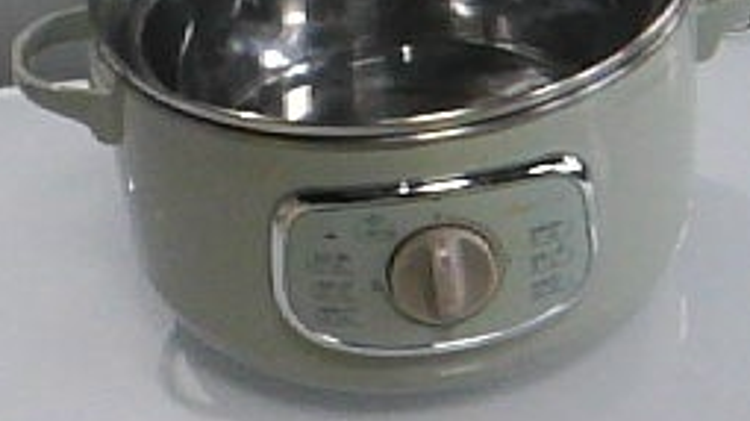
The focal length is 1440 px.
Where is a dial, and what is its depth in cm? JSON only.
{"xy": [445, 269], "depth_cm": 51.6}
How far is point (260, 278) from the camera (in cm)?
54.0
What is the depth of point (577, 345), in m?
0.577
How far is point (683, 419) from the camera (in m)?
0.578
